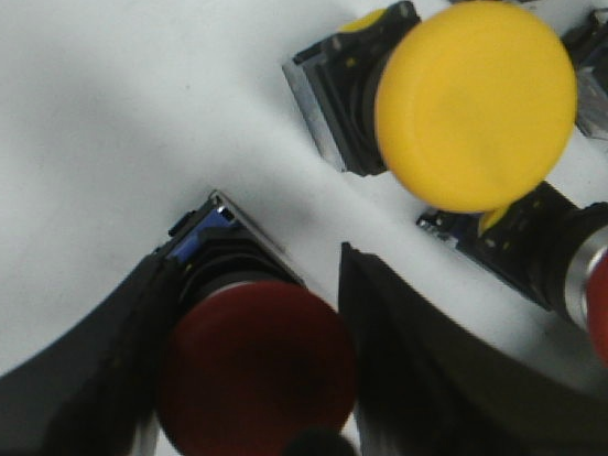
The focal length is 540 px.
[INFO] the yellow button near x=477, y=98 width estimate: 4 centimetres
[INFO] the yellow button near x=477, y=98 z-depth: 10 centimetres
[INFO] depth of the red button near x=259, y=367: 10 centimetres
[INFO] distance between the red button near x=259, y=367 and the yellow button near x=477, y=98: 6 centimetres
